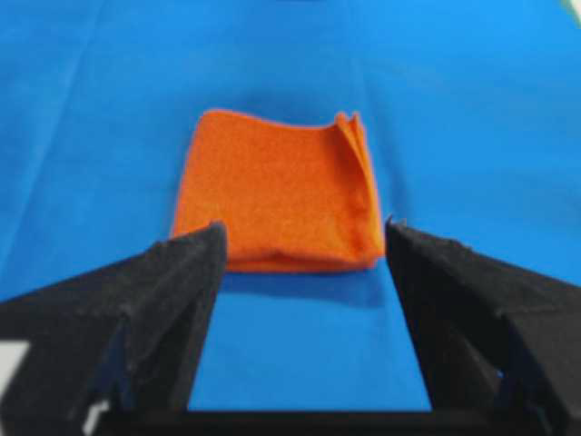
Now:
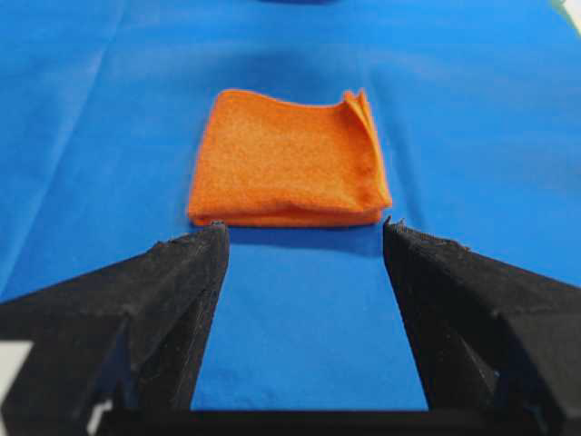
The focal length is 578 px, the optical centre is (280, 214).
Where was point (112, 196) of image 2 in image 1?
[87, 237]
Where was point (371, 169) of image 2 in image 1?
[365, 210]
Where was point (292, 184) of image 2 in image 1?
[280, 225]
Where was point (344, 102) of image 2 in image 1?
[336, 125]
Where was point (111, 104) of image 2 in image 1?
[86, 125]
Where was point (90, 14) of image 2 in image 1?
[65, 15]
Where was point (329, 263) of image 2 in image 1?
[319, 317]
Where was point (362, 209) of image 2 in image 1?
[355, 258]
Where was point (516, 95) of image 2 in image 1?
[518, 113]
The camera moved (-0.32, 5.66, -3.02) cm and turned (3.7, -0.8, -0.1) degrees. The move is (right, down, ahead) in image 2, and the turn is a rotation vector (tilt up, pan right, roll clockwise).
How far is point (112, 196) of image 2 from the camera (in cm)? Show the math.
In image 1: (87, 237)
Lens distortion: small
Corrected for the turn = (87, 237) rotated by (-3.7, 0.8, 0.1) degrees = (95, 274)
Parallax in y = 274 - 196 = 78 px
Pixels from centre = 274 - 214 = 60 px
Depth = (focal length * move down - pixels from centre * move ahead) / parallax = (578 * 5.66 - 60 * (-3.02)) / 78 = (3271.48 - (-181.2)) / 78 = 3452.68 / 78 = 44.3 cm
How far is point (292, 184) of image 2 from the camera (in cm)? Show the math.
In image 1: (280, 225)
Lens distortion: small
Corrected for the turn = (280, 225) rotated by (-3.7, 0.8, 0.1) degrees = (288, 262)
Parallax in y = 262 - 184 = 78 px
Pixels from centre = 262 - 214 = 48 px
Depth = (focal length * move down - pixels from centre * move ahead) / parallax = (578 * 5.66 - 48 * (-3.02)) / 78 = (3271.48 - (-144.96)) / 78 = 3416.44 / 78 = 43.8 cm
